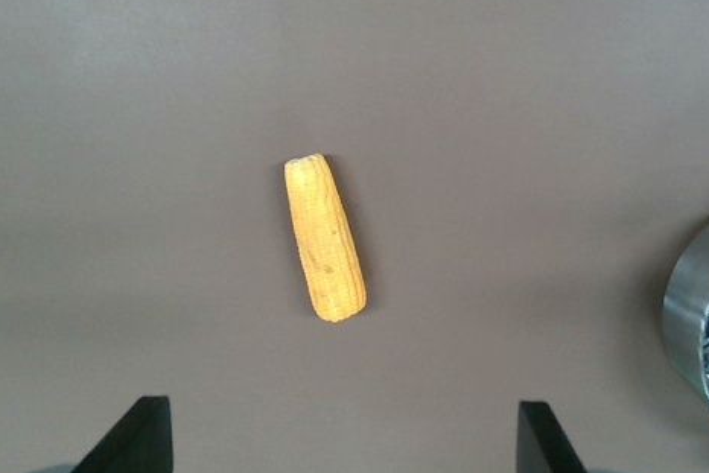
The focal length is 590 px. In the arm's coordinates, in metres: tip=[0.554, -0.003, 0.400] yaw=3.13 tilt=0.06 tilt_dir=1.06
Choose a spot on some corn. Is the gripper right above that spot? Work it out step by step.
Corn: pixel (326, 244)
Going straight down, the gripper lands at: (384, 192)
Error right in the image ≈ -0.051 m
Error up in the image ≈ -0.039 m
Image right, in the arm's axes = (cos(yaw), sin(yaw)) = (cos(3.13), sin(3.13)) = (-1.000, 0.012)
Image up, in the arm's axes = (-sin(yaw), cos(yaw)) = (-0.012, -1.000)
Move = error right * image right + error up * image up = -0.051 * (-1.000, 0.012) + (-0.039) * (-0.012, -1.000) = (0.051, 0.038) m
Goal = tip + move = (0.554, -0.003) + (0.051, 0.038) = (0.605, 0.035) m
Distance to move = sqrt(0.051^2 + 0.038^2) = 0.064 m
Lined up (within 0.02 m)? 0.064 >= 0.02, so no
